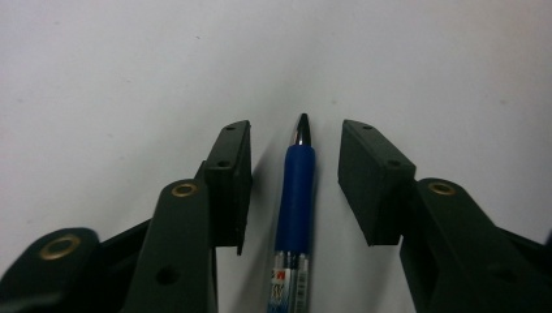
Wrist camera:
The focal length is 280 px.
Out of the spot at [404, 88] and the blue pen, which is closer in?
blue pen
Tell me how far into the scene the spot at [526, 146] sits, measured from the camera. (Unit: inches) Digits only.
4.5
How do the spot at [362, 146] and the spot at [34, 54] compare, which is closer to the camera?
spot at [362, 146]
